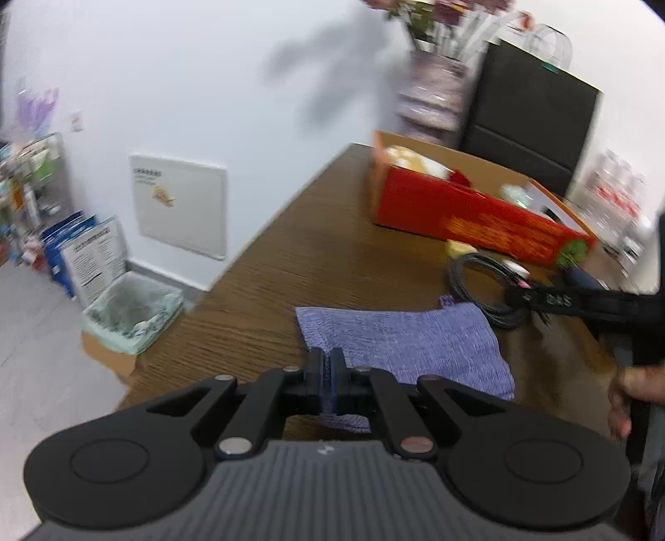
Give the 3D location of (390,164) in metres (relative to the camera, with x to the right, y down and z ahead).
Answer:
(0.063, -0.113, 0.292)

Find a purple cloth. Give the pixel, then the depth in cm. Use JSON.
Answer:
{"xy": [410, 339], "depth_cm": 19.9}

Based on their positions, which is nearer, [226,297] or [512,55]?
[226,297]

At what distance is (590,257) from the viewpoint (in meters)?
0.44

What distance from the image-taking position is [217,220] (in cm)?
91.8

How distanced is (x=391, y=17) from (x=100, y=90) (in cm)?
102.7

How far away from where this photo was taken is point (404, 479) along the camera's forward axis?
48mm

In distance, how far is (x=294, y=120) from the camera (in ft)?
2.26

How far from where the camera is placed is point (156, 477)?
43 millimetres

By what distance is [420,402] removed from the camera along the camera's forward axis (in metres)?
0.09

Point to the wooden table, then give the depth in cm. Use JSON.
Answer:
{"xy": [307, 254], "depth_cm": 27.5}

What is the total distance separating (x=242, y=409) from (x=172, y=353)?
121mm

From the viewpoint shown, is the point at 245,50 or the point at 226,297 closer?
the point at 226,297

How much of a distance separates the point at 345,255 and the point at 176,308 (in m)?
0.61

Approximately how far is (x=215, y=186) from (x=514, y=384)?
882 mm

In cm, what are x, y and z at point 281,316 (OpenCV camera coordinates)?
(-3.2, 2.6, 21.1)

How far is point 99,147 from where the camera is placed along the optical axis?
874 mm

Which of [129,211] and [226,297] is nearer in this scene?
[226,297]

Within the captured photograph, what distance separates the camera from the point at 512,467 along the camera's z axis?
0.04 metres
